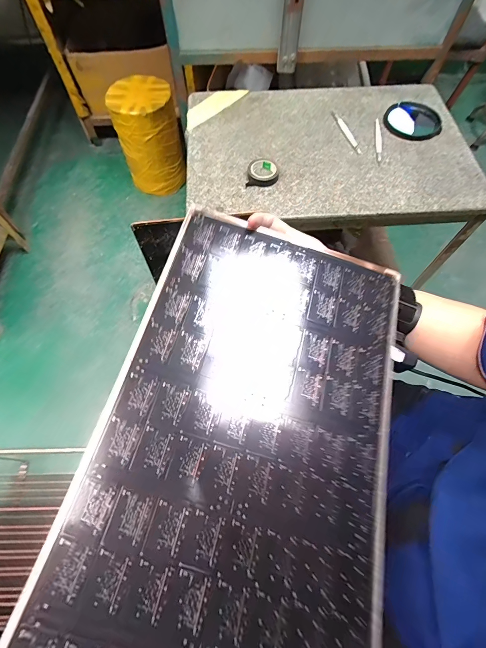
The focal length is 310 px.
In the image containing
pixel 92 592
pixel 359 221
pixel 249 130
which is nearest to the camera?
pixel 92 592

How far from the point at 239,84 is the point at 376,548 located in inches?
55.63

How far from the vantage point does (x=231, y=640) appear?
0.215 meters

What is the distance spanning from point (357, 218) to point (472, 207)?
228mm

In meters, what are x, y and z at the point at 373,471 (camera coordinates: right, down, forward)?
(0.117, 0.132, 0.278)

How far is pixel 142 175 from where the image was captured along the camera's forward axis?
120.0 cm

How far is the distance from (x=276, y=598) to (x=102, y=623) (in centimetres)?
12.1

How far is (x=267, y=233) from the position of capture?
34.2 cm

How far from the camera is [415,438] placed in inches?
15.51

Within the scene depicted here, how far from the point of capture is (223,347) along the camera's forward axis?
29.6 centimetres

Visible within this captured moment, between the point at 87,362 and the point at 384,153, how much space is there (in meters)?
0.994

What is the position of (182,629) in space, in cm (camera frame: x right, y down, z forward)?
(-4.2, 21.1, 21.4)

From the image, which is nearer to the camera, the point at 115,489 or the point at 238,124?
the point at 115,489

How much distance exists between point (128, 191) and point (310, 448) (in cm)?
140.3

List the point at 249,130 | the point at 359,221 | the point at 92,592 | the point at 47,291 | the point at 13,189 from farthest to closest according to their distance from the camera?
the point at 13,189, the point at 47,291, the point at 249,130, the point at 359,221, the point at 92,592

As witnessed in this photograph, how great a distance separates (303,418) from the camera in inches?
11.19

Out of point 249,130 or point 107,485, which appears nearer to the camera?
point 107,485

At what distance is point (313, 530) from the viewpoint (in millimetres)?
251

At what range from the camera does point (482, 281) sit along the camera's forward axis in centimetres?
129.3

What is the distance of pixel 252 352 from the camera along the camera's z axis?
11.78 inches

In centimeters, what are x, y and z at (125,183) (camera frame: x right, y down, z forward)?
(-50.9, -61.0, 135.0)

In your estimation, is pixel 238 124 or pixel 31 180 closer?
pixel 238 124

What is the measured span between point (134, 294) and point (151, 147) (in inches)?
20.63
